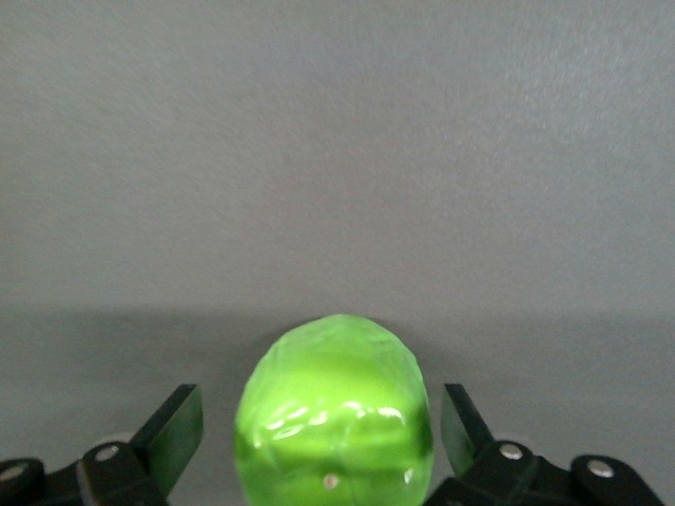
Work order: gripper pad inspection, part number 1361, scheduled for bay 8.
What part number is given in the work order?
The part number is 1361.

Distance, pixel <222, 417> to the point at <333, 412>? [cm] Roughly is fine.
9 cm

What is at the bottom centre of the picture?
It is a shiny, rounded green object.

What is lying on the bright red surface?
The surface is grey, not bright red, and a glossy green item is on it.

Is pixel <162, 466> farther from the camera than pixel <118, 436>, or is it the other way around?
pixel <118, 436>

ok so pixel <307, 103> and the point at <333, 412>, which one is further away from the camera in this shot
pixel <307, 103>

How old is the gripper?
I can't tell the gripper's age from the photo.

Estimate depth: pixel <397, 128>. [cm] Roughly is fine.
18 cm

